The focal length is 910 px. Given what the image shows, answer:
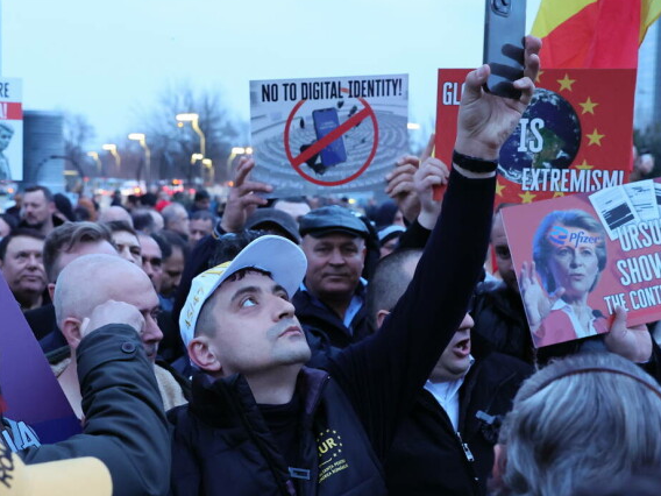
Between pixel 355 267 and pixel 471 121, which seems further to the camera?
pixel 355 267

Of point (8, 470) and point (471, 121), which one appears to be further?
point (471, 121)

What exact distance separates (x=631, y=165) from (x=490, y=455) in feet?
5.69

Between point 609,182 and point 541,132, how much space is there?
0.39 m

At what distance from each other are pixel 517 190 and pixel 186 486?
2626 millimetres

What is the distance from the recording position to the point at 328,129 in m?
5.05

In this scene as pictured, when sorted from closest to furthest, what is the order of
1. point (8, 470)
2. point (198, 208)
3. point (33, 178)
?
point (8, 470)
point (198, 208)
point (33, 178)

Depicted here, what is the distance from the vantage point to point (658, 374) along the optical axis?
415 centimetres

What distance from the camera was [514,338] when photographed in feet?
14.3

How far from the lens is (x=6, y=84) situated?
1002cm

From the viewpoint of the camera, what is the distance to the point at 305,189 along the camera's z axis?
4934 millimetres

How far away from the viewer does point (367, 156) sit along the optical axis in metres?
5.02

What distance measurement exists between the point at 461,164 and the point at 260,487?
43.7 inches

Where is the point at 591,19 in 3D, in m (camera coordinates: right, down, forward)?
(1.48, -1.30, 5.26)

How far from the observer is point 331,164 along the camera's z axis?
503cm

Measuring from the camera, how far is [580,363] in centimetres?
197

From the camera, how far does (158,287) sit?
6399 millimetres

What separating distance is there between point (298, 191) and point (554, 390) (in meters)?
3.16

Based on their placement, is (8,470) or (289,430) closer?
(8,470)

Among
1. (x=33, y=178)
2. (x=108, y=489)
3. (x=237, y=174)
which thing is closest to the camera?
(x=108, y=489)

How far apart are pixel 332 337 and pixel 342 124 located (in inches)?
47.7

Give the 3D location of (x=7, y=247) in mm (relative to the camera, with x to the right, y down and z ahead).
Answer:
(-2166, -4, 5981)

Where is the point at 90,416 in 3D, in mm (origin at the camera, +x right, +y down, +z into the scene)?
(-556, 389, 2073)
